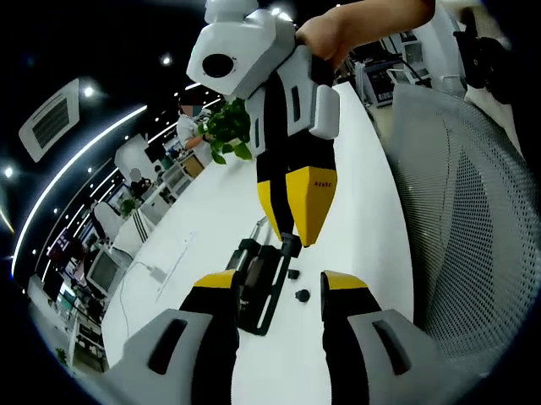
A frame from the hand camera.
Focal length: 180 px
Could you estimate how far the vise located at (258,283) is from the camera? Reply in plain English. By my estimate, the vise located at (258,283) is 0.245 m from the camera.
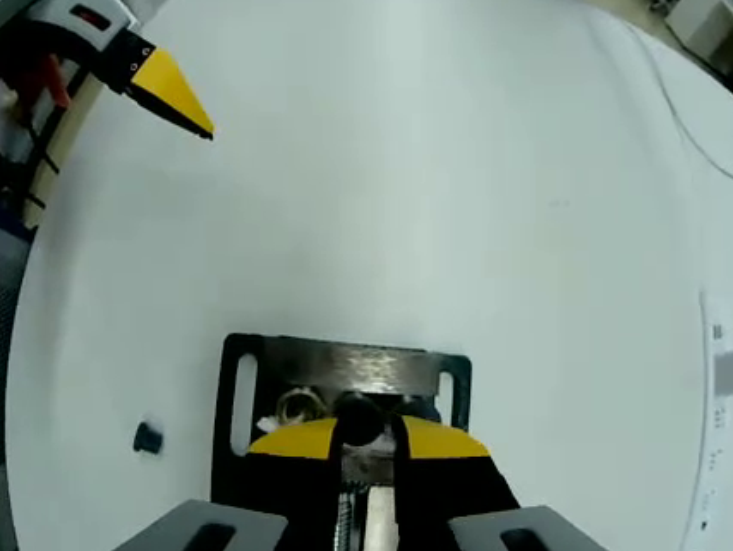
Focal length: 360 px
Could you estimate how far point (634,102) is from the camera? Reply in plain English. By my estimate, point (634,102) is 0.292 m from the camera.
